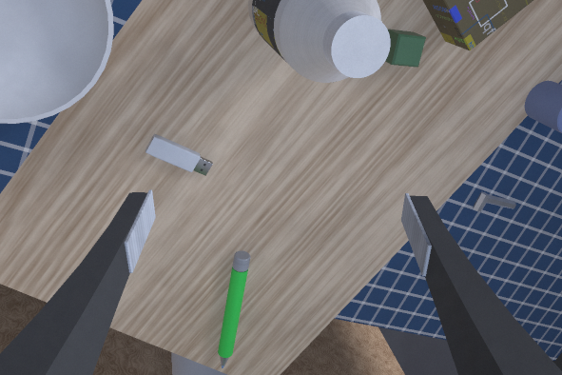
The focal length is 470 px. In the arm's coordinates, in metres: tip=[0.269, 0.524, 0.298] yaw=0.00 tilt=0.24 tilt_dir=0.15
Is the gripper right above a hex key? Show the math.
Hex key: pixel (493, 201)
Spot straight below the gripper: (198, 27)
Gap right in the picture ≈ 0.276 m
Gap up in the picture ≈ -0.176 m
Picture right, in the arm's axes = (cos(yaw), sin(yaw)) = (cos(0.00), sin(0.00)) = (1.000, 0.000)
Picture up, in the arm's axes = (-sin(yaw), cos(yaw)) = (0.000, 1.000)
Move = gap right × picture right + gap up × picture up = 0.276 × (1.000, 0.000) + (-0.176) × (0.000, 1.000) = (0.276, -0.176) m
Goal = tip + move = (0.269, 0.524) + (0.276, -0.176) = (0.545, 0.348) m
Distance to move = √(0.276² + (-0.176)²) = 0.327 m
Lined up (within 0.02 m)? 0.327 ≥ 0.02, so no
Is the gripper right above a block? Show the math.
Block: pixel (405, 48)
Spot straight below the gripper: (198, 27)
Gap right in the picture ≈ 0.152 m
Gap up in the picture ≈ -0.016 m
Picture right, in the arm's axes = (cos(yaw), sin(yaw)) = (cos(0.00), sin(0.00)) = (1.000, 0.000)
Picture up, in the arm's axes = (-sin(yaw), cos(yaw)) = (0.000, 1.000)
Move = gap right × picture right + gap up × picture up = 0.152 × (1.000, 0.000) + (-0.016) × (0.000, 1.000) = (0.152, -0.016) m
Goal = tip + move = (0.269, 0.524) + (0.152, -0.016) = (0.421, 0.508) m
Distance to move = √(0.152² + (-0.016)²) = 0.153 m
Lined up (within 0.02 m)? 0.153 ≥ 0.02, so no
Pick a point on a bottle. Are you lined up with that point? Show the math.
Bottle: pixel (319, 22)
Spot straight below the gripper: (198, 27)
Gap right in the picture ≈ 0.051 m
Gap up in the picture ≈ 0.022 m
Picture right, in the arm's axes = (cos(yaw), sin(yaw)) = (cos(0.00), sin(0.00)) = (1.000, 0.000)
Picture up, in the arm's axes = (-sin(yaw), cos(yaw)) = (0.000, 1.000)
Move = gap right × picture right + gap up × picture up = 0.051 × (1.000, 0.000) + 0.022 × (0.000, 1.000) = (0.051, 0.022) m
Goal = tip + move = (0.269, 0.524) + (0.051, 0.022) = (0.320, 0.546) m
Distance to move = √(0.051² + 0.022²) = 0.056 m
Lined up (within 0.02 m)? 0.056 ≥ 0.02, so no
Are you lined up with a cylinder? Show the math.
Cylinder: pixel (557, 108)
Spot straight below the gripper: (198, 27)
Gap right in the picture ≈ 0.292 m
Gap up in the picture ≈ -0.070 m
Picture right, in the arm's axes = (cos(yaw), sin(yaw)) = (cos(0.00), sin(0.00)) = (1.000, 0.000)
Picture up, in the arm's axes = (-sin(yaw), cos(yaw)) = (0.000, 1.000)
Move = gap right × picture right + gap up × picture up = 0.292 × (1.000, 0.000) + (-0.070) × (0.000, 1.000) = (0.292, -0.070) m
Goal = tip + move = (0.269, 0.524) + (0.292, -0.070) = (0.561, 0.454) m
Distance to move = √(0.292² + (-0.070)²) = 0.300 m
Lined up (within 0.02 m)? 0.300 ≥ 0.02, so no
